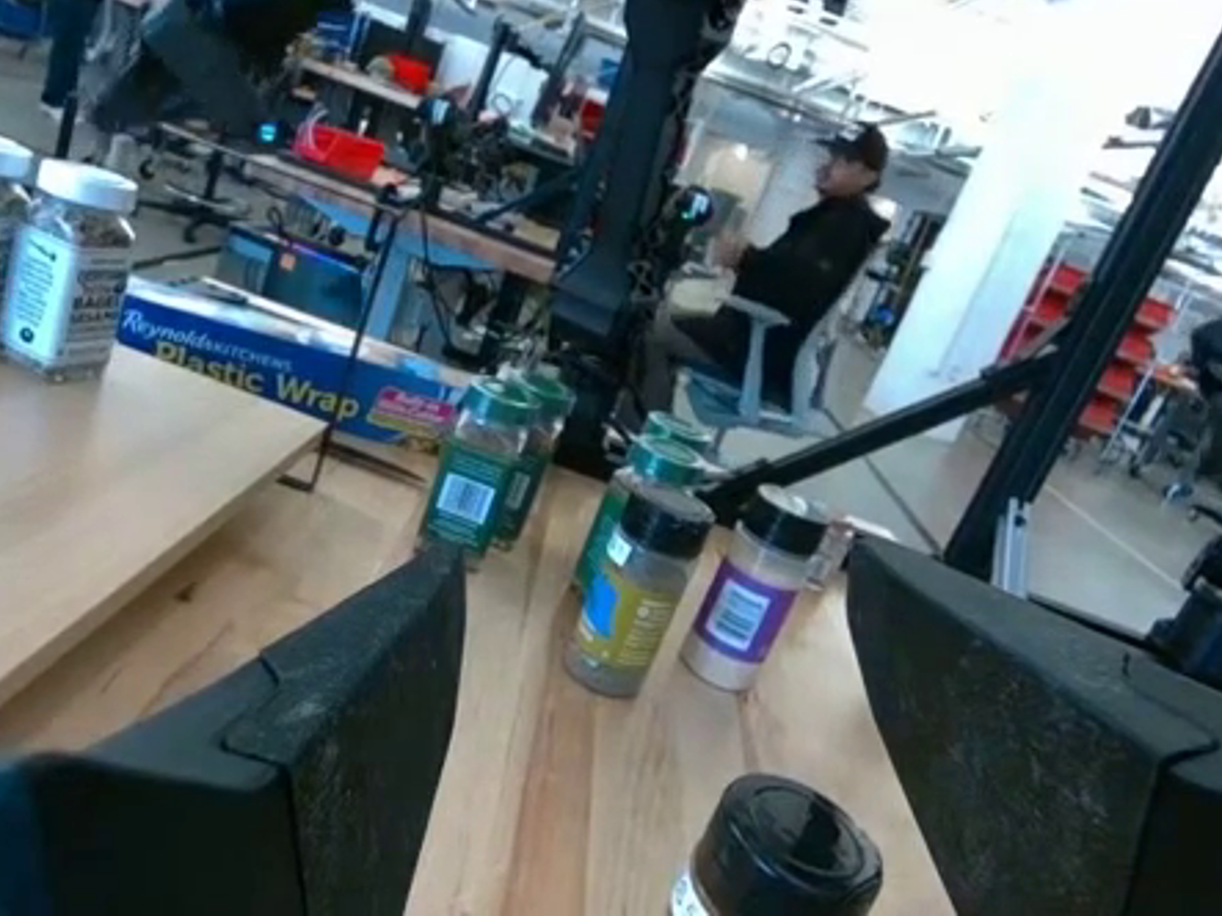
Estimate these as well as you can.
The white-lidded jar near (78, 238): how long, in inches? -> 4.2 inches
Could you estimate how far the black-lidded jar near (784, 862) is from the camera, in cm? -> 22.0 centimeters
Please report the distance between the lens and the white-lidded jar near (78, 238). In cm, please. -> 43.2 centimeters
